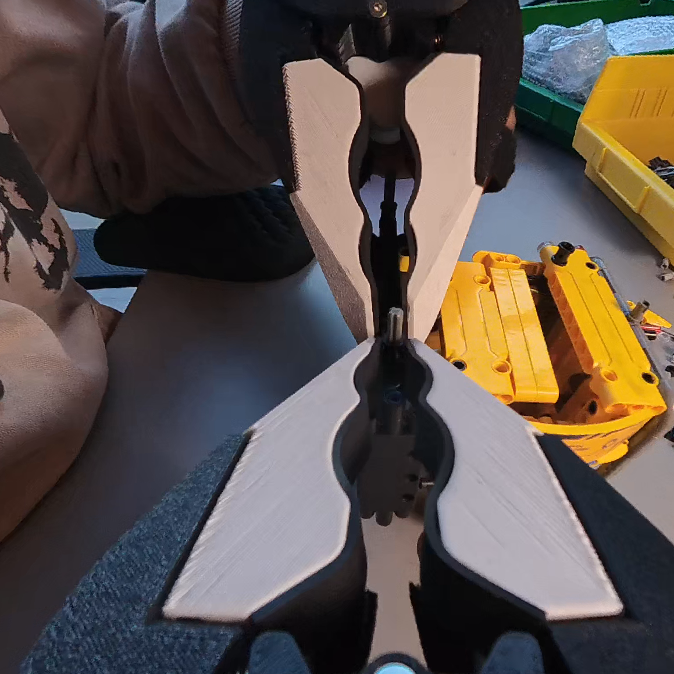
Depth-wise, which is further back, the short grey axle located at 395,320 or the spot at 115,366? spot at 115,366
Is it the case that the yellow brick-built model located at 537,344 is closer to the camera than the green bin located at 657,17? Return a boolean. True
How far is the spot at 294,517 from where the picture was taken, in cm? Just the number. 7.6
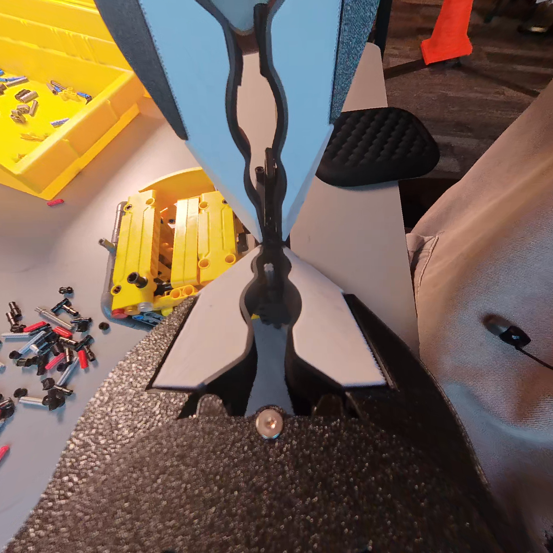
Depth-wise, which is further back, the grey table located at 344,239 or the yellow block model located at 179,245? grey table
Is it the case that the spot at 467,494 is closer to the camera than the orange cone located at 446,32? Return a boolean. True
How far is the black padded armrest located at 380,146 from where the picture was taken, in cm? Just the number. 30.8
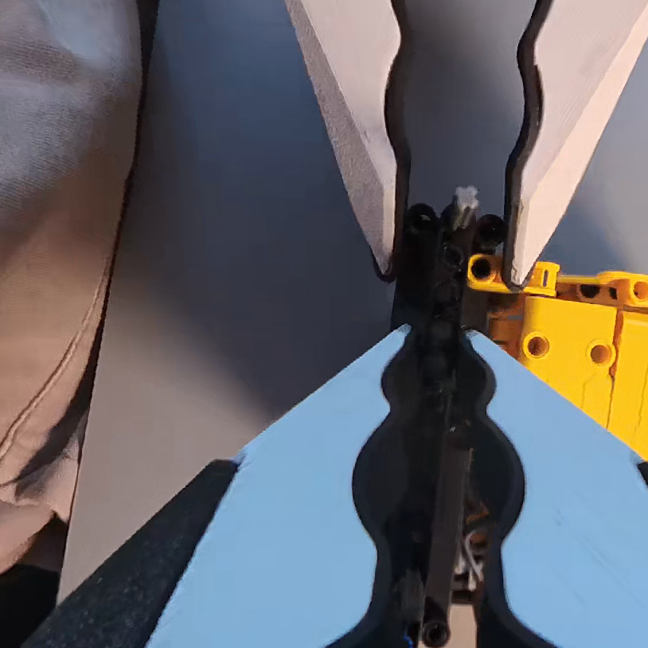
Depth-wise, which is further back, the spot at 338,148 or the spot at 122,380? spot at 122,380
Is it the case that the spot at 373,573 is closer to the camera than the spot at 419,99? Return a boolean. True
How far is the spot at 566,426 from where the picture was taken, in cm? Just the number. 9.5
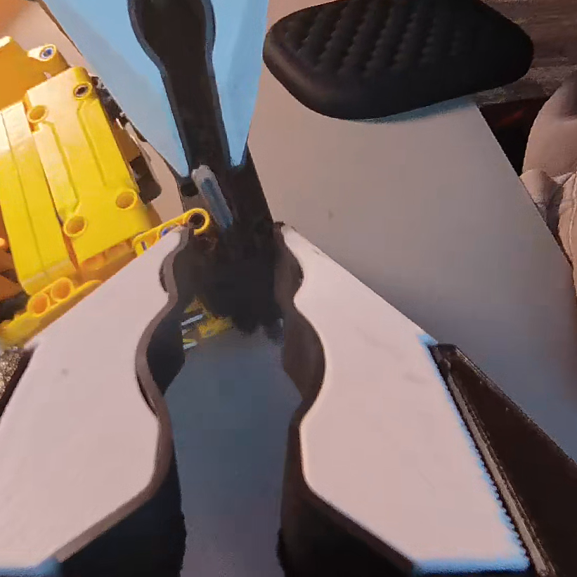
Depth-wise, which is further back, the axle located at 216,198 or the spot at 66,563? axle located at 216,198
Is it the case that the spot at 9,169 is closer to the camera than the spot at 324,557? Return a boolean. False
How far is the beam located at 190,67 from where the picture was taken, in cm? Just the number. 15.2
